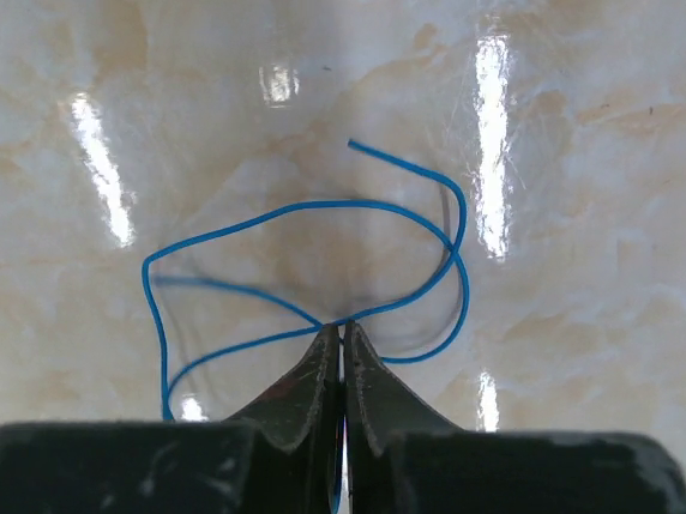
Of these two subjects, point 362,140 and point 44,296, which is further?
point 44,296

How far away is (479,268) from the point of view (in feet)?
0.476

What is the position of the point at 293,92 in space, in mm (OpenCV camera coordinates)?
(-13, -44, 126)

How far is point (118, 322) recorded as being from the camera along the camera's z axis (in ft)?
0.519

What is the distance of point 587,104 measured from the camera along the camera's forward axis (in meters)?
0.124

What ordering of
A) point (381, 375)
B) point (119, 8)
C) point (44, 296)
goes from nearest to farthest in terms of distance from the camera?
point (381, 375) < point (119, 8) < point (44, 296)

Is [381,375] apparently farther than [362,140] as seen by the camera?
No

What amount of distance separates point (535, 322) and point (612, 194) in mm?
46

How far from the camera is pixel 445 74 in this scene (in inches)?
4.84

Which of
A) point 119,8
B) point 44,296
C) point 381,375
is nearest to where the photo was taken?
point 381,375

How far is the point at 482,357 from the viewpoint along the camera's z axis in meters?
0.159

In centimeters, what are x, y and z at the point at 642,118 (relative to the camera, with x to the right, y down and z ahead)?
(8.1, -3.8, 12.5)

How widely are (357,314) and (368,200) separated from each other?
39 mm

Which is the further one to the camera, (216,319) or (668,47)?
(216,319)

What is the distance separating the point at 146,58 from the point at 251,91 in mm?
28

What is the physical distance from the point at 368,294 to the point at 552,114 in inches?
2.91

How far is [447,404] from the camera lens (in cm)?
16.8

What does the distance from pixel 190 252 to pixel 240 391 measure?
0.055 meters

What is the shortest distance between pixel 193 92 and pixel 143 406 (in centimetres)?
11.4

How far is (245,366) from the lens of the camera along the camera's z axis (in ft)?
0.537

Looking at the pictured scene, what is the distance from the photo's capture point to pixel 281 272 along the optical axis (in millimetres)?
148

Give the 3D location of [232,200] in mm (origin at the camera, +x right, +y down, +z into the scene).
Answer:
(-32, -16, 139)

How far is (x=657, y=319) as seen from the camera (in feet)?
0.492
